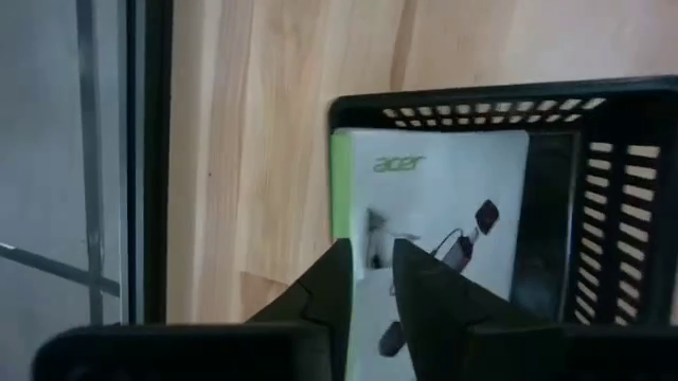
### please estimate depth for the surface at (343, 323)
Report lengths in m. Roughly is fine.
about 0.07 m

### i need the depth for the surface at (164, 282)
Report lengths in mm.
about 295 mm

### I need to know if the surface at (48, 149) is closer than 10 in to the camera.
no

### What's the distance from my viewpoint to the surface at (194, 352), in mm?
about 35 mm

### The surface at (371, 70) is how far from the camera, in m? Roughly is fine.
about 0.22 m

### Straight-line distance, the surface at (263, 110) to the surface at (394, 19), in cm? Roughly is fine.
about 11 cm

